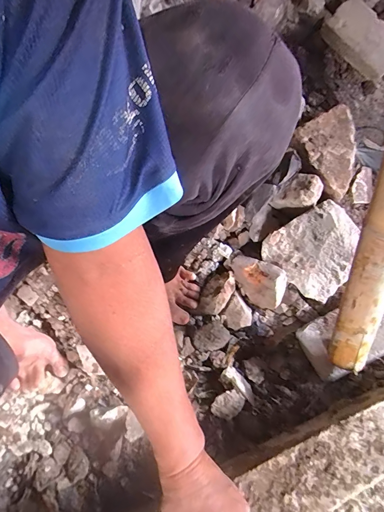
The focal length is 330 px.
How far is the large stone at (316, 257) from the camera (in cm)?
65.7
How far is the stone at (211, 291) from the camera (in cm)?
63.8
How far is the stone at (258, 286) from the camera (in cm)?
64.1
